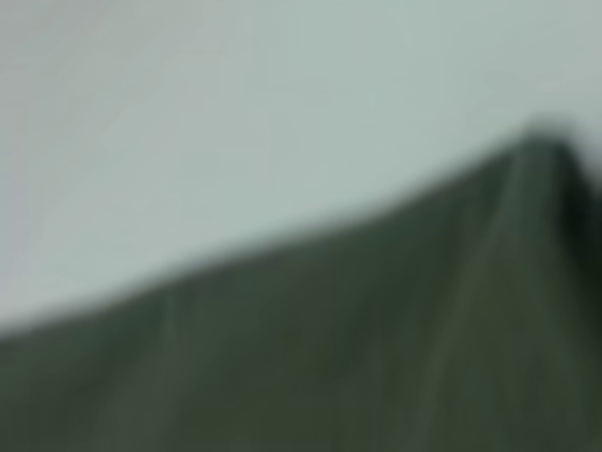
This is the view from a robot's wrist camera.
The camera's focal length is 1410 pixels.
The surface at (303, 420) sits 0.35m from the camera.
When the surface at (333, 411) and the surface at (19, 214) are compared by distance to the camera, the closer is the surface at (333, 411).
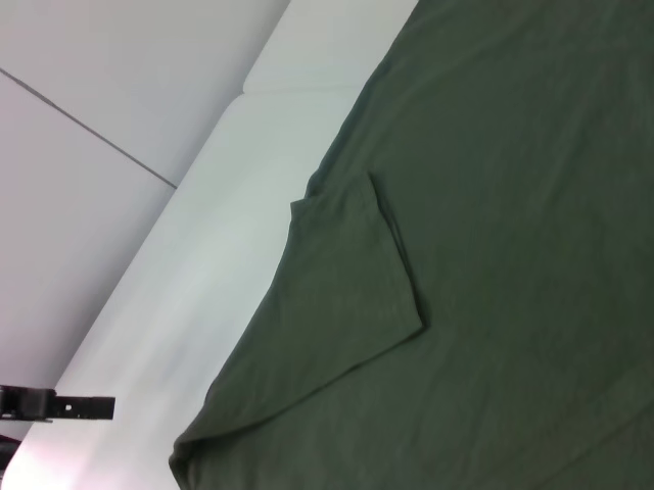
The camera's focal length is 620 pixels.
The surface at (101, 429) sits 0.66m from the camera.
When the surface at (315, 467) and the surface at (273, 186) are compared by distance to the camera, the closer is the surface at (315, 467).
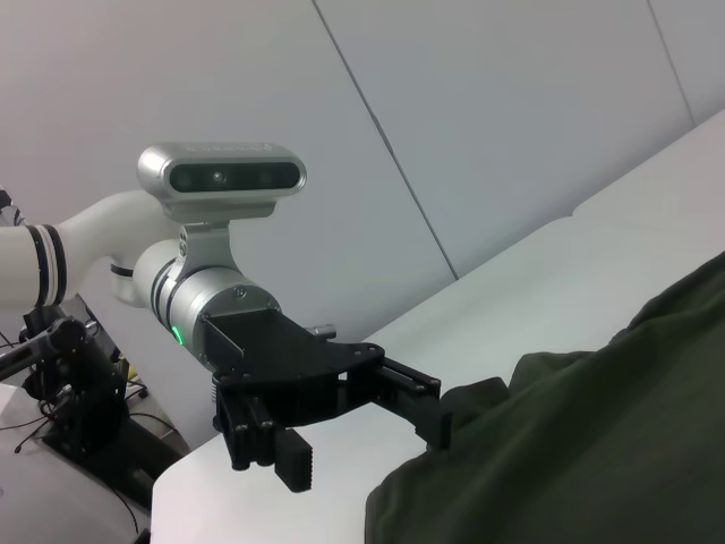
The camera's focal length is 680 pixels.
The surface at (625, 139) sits 0.90m from the camera.
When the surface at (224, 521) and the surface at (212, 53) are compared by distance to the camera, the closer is the surface at (224, 521).
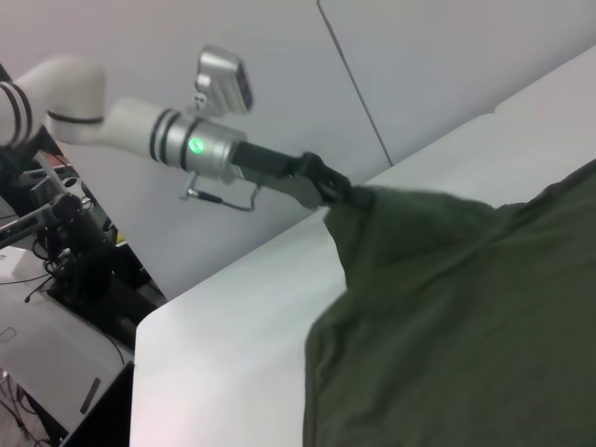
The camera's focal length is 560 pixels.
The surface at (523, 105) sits 0.78m from the camera.
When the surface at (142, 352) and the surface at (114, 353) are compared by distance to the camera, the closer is the surface at (142, 352).
